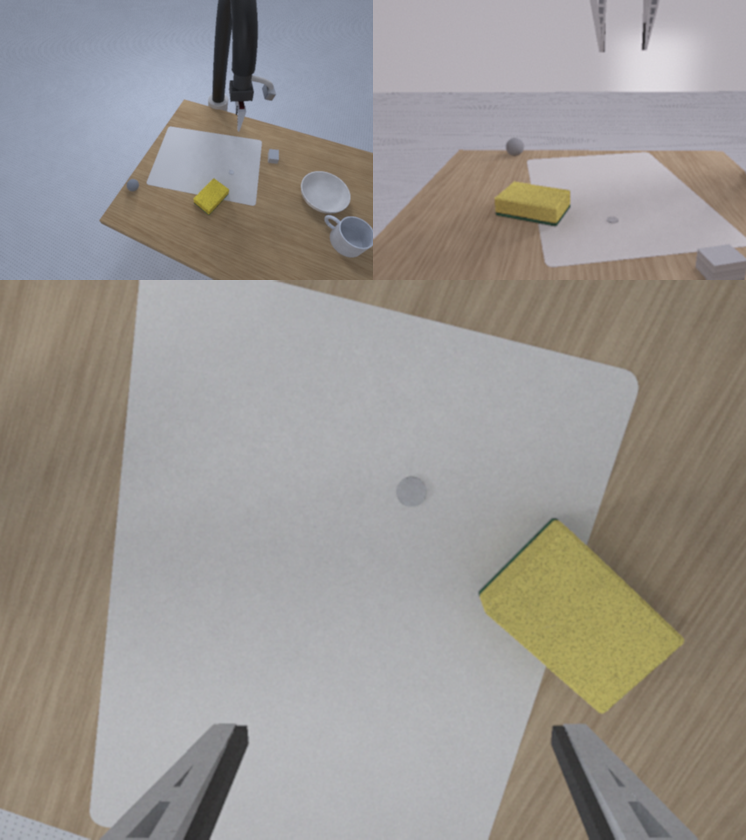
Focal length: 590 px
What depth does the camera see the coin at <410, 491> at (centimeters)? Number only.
35.5
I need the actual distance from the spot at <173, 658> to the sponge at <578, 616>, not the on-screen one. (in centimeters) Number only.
26.0
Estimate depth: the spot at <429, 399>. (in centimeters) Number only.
34.1
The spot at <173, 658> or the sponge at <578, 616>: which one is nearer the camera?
sponge at <578, 616>
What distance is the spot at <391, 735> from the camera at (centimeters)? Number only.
40.8
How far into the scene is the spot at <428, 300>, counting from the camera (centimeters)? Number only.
32.6
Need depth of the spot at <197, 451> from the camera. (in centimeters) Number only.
35.6
